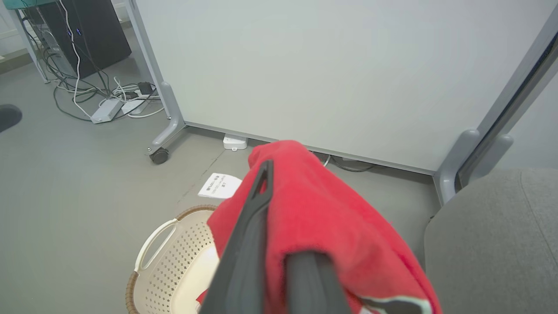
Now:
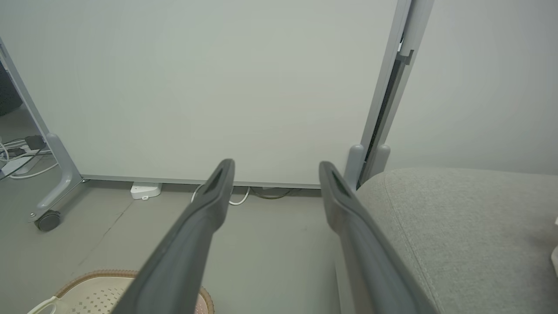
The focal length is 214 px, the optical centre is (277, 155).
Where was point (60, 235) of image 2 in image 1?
[168, 169]
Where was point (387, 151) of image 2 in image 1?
[509, 141]
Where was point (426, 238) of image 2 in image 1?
out of view
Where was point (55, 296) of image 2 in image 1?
[176, 219]
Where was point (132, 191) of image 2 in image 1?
[224, 141]
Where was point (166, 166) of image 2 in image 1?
[257, 123]
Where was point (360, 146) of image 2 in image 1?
[475, 132]
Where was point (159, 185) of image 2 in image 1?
[246, 139]
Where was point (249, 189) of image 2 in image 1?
[329, 157]
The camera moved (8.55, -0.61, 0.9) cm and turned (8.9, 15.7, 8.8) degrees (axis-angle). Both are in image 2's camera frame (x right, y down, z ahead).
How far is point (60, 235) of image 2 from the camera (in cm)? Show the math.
Match in image 1: (168, 169)
Lens distortion: too large to triangulate
Depth ~ 60.8 cm
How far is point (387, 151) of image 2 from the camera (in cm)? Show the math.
Match in image 1: (509, 141)
Lens distortion: too large to triangulate
Depth ~ 62.6 cm
